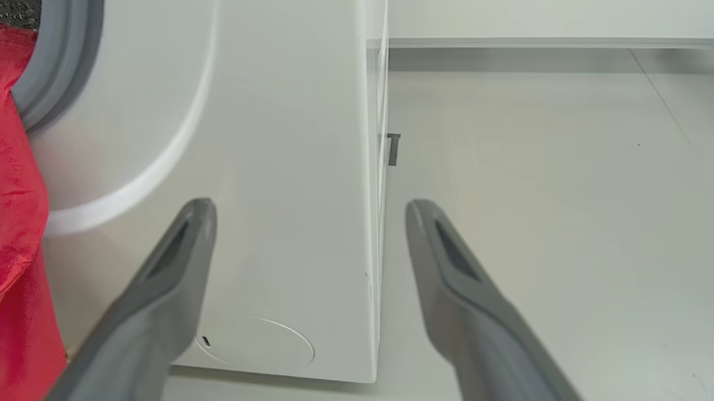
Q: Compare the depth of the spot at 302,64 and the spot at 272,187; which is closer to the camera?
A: the spot at 302,64
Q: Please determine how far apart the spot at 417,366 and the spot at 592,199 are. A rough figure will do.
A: 338mm
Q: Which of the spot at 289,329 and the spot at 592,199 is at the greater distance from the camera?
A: the spot at 592,199
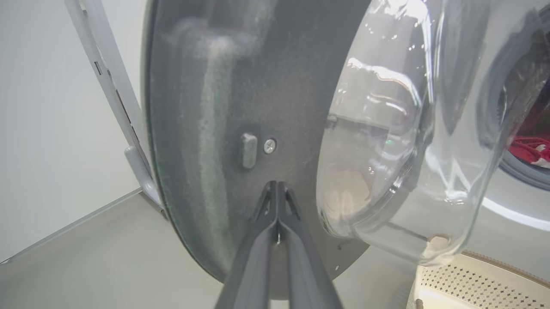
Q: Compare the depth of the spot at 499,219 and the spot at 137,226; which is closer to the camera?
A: the spot at 499,219
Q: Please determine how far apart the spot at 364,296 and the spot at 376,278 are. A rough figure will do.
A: 56mm
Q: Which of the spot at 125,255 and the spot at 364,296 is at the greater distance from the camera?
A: the spot at 125,255
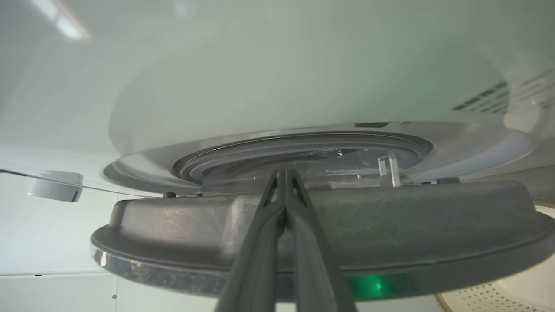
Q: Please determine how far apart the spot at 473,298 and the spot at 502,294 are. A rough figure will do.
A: 55mm
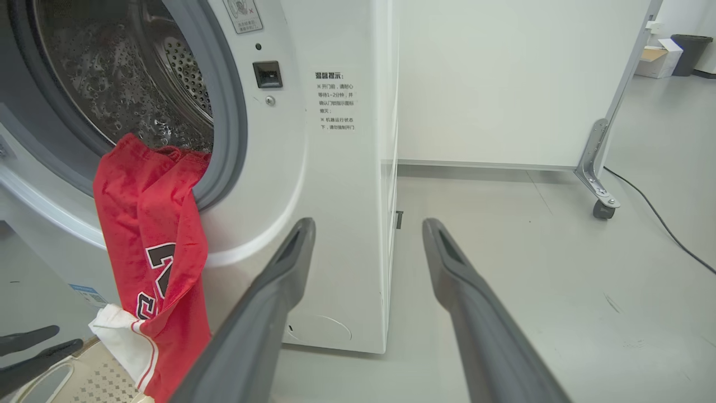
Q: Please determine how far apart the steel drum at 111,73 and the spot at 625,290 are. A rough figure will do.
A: 1043mm
